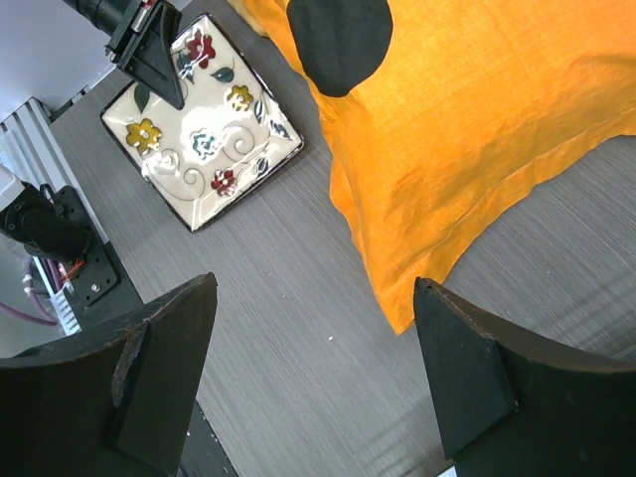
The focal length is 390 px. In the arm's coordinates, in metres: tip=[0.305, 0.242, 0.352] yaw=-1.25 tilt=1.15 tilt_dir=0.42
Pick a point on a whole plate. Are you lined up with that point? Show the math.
Whole plate: pixel (204, 119)
Spot straight below the gripper: (379, 324)
Gap right in the picture ≈ -0.220 m
Gap up in the picture ≈ 0.267 m
Picture right, in the arm's axes = (cos(yaw), sin(yaw)) = (cos(-1.25), sin(-1.25)) = (0.315, -0.949)
Picture up, in the arm's axes = (-sin(yaw), cos(yaw)) = (0.949, 0.315)
Move = gap right × picture right + gap up × picture up = -0.220 × (0.315, -0.949) + 0.267 × (0.949, 0.315) = (0.184, 0.293) m
Target = tip + move = (0.305, 0.242) + (0.184, 0.293) = (0.489, 0.535) m
Length of the move = √(0.184² + 0.293²) = 0.346 m
Lined up (within 0.02 m)? 0.346 ≥ 0.02, so no
